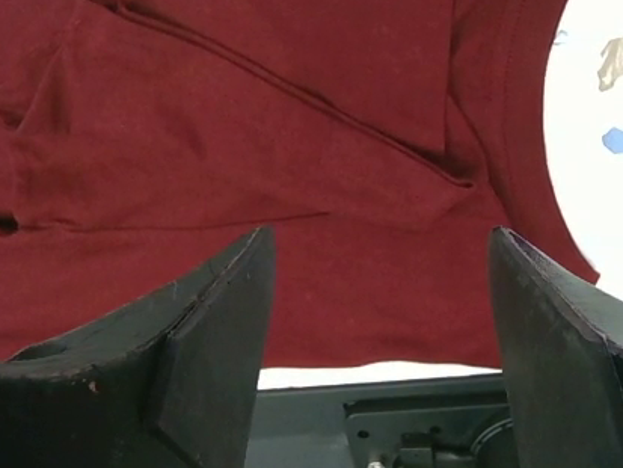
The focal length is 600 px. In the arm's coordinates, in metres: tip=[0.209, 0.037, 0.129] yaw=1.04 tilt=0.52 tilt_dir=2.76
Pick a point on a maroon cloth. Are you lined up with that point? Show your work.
Maroon cloth: pixel (227, 21)
Where the gripper would land: (405, 120)
Gap right in the image ~ -0.073 m
Gap up in the image ~ 0.042 m
Image right, in the arm's axes = (cos(yaw), sin(yaw)) = (cos(1.04), sin(1.04)) = (0.506, 0.862)
Image up, in the arm's axes = (-sin(yaw), cos(yaw)) = (-0.862, 0.506)
Move = gap right * image right + gap up * image up = -0.073 * (0.506, 0.862) + 0.042 * (-0.862, 0.506) = (-0.073, -0.042) m
New position = tip + move = (0.209, 0.037) + (-0.073, -0.042) = (0.136, -0.005) m
Length of the move = sqrt((-0.073)**2 + (-0.042)**2) = 0.084 m
Lined up (within 0.02 m)? 0.084 >= 0.02, so no
